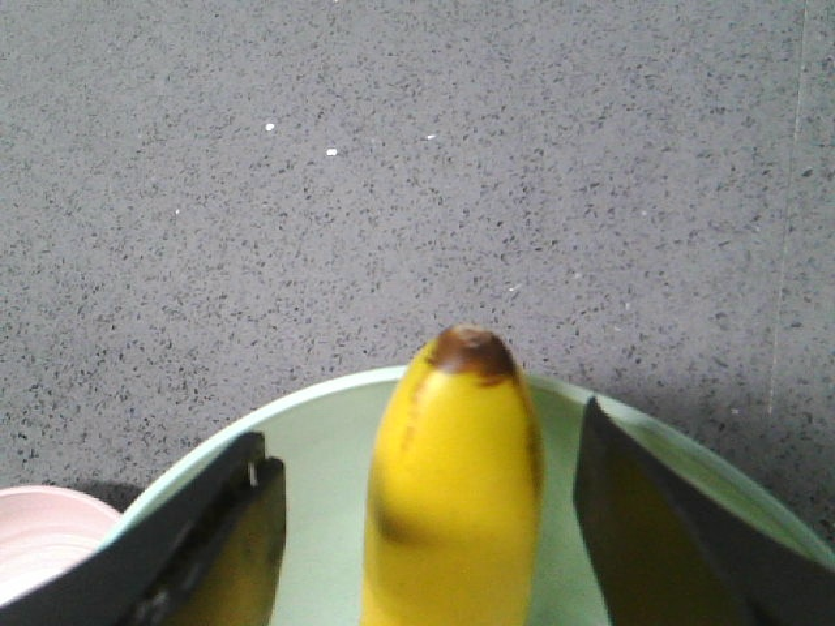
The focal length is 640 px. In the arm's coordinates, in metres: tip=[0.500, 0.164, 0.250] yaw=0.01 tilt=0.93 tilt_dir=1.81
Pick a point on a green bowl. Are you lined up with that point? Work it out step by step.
Green bowl: at (320, 427)
Going straight down, the gripper lands at: (441, 484)
Error right in the image ≈ -0.041 m
Error up in the image ≈ 0.026 m
Image right, in the arm's axes = (cos(yaw), sin(yaw)) = (cos(0.01), sin(0.01)) = (1.000, 0.010)
Image up, in the arm's axes = (-sin(yaw), cos(yaw)) = (-0.010, 1.000)
Move = error right × image right + error up × image up = -0.041 × (1.000, 0.010) + 0.026 × (-0.010, 1.000) = (-0.041, 0.026) m
Goal = tip + move = (0.500, 0.164) + (-0.041, 0.026) = (0.459, 0.190) m
Distance to move = √((-0.041)² + 0.026²) = 0.049 m
Lined up (within 0.02 m)? 0.049 ≥ 0.02, so no
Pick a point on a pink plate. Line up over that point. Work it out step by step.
Pink plate: at (54, 527)
Going straight down, the gripper lands at: (441, 484)
Error right in the image ≈ -0.194 m
Error up in the image ≈ 0.026 m (measured parallel to the ground, though from here the point appears below the landing spot)
Image right, in the arm's axes = (cos(yaw), sin(yaw)) = (cos(0.01), sin(0.01)) = (1.000, 0.010)
Image up, in the arm's axes = (-sin(yaw), cos(yaw)) = (-0.010, 1.000)
Move = error right × image right + error up × image up = -0.194 × (1.000, 0.010) + 0.026 × (-0.010, 1.000) = (-0.194, 0.024) m
Goal = tip + move = (0.500, 0.164) + (-0.194, 0.024) = (0.306, 0.188) m
Distance to move = √((-0.194)² + 0.024²) = 0.195 m
Already lined up (within 0.02 m)? 0.195 ≥ 0.02, so no
